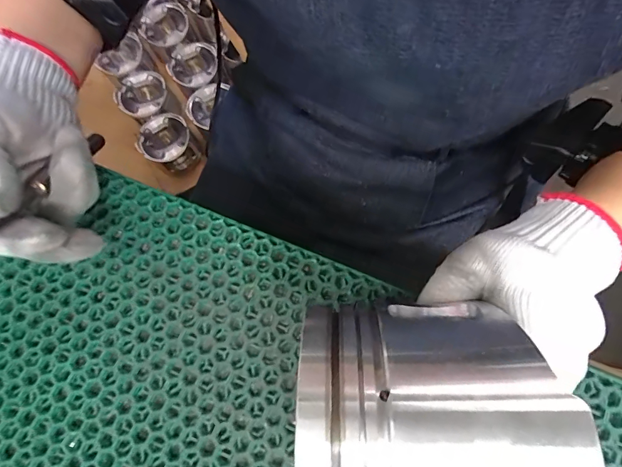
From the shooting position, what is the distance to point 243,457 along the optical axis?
0.227 m

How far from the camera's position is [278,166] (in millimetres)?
393

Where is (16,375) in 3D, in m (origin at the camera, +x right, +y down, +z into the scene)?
(-0.190, 0.092, 0.249)

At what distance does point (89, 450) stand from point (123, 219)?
0.149 metres

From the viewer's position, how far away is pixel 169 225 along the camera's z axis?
0.272m

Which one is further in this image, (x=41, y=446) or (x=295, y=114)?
(x=295, y=114)

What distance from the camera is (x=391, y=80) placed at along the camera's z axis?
210 mm

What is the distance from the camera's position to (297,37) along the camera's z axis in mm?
203

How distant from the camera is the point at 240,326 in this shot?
9.84 inches

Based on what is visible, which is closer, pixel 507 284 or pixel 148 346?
pixel 507 284

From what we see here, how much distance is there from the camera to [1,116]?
0.699ft

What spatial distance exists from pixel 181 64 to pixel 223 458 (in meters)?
0.888

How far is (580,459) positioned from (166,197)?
27.0cm

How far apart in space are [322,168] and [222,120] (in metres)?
0.201

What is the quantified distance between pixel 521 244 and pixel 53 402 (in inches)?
11.55

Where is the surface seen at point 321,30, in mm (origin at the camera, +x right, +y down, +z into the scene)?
(6, -105, 196)

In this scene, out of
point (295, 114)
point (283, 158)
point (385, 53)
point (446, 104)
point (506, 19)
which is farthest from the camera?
point (283, 158)

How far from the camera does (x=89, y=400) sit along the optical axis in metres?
0.242

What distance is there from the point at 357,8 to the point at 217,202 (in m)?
0.338

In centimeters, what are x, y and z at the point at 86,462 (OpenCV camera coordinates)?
(-13.7, 14.0, 23.2)

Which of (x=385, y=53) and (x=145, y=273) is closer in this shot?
(x=385, y=53)

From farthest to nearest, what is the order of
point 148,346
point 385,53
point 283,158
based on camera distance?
point 283,158 → point 148,346 → point 385,53

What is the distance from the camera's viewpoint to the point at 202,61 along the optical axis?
2.952 feet
